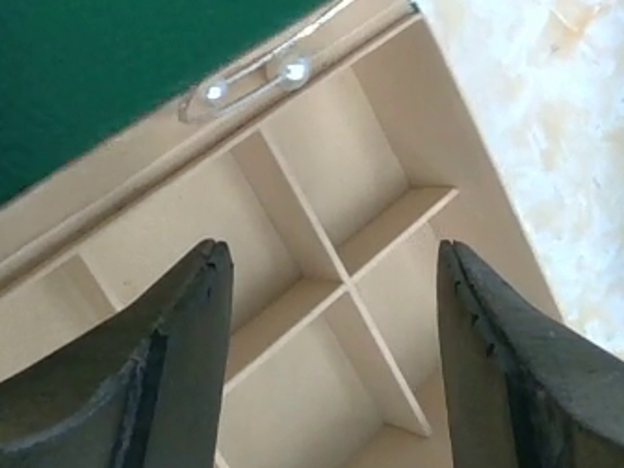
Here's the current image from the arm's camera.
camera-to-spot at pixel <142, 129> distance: 248 mm
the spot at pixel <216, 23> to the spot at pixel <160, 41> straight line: 6 mm
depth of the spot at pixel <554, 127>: 439 mm
